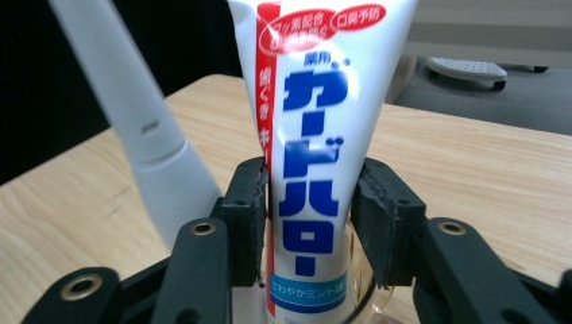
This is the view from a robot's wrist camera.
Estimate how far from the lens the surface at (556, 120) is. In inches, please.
48.1 inches
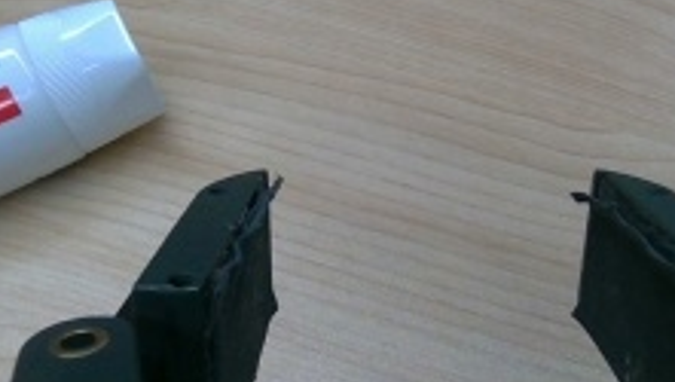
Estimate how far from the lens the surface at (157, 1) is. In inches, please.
9.4 inches
